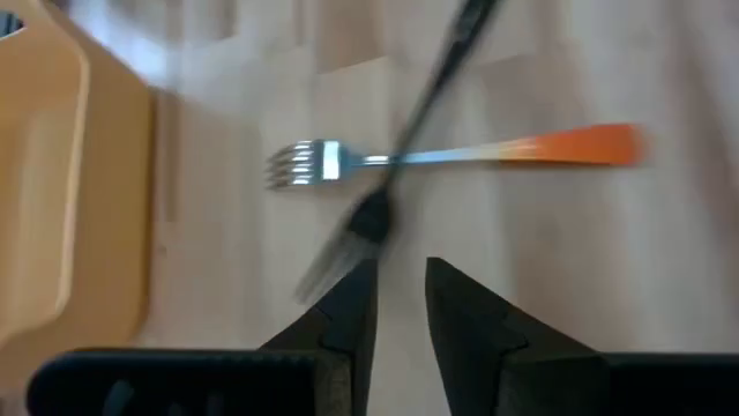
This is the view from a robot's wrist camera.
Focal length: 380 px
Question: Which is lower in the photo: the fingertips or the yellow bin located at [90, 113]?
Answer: The fingertips are lower in the photo.

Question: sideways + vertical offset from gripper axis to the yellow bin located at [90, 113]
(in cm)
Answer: That's 15.4 cm left and 3.8 cm up.

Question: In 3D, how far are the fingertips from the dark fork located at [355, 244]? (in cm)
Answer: Estimated at 7.5 cm.

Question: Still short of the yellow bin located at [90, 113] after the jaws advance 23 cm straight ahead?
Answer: No.

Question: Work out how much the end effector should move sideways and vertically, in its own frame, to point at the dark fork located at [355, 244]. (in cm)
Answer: Move 1.9 cm left and 2.2 cm down.

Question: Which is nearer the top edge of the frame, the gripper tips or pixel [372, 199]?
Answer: Pixel [372, 199] is closer to the top edge than the gripper tips.

